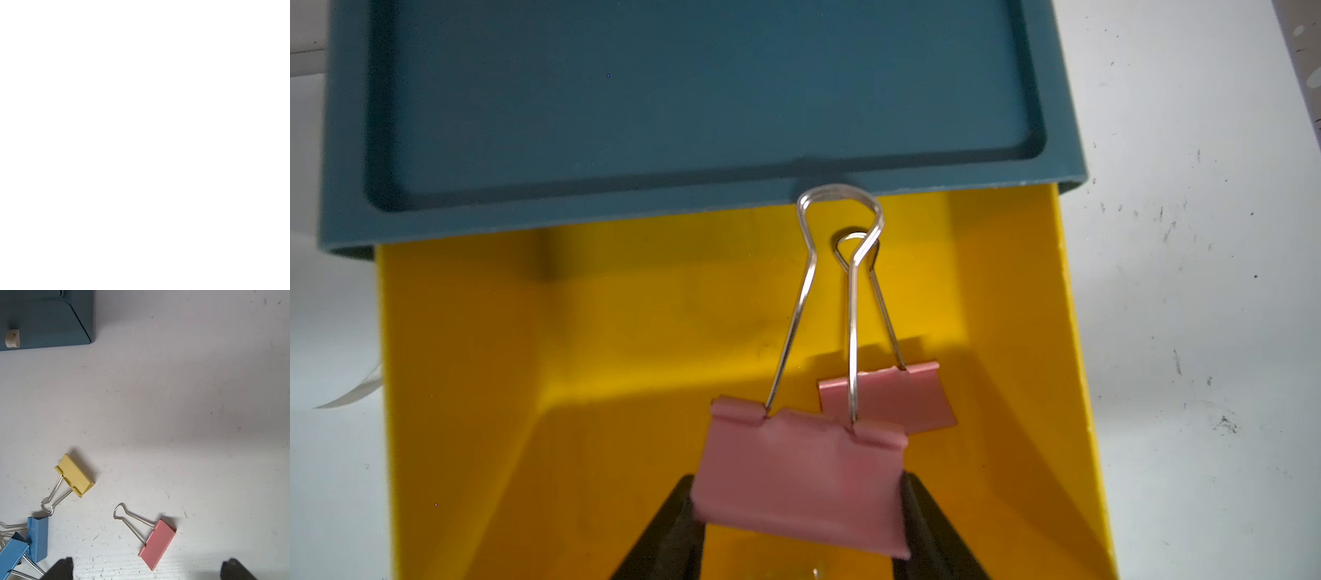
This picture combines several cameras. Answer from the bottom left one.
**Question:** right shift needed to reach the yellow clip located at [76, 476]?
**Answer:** no

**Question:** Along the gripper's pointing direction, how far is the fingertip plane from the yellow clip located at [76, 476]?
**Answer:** 151 millimetres

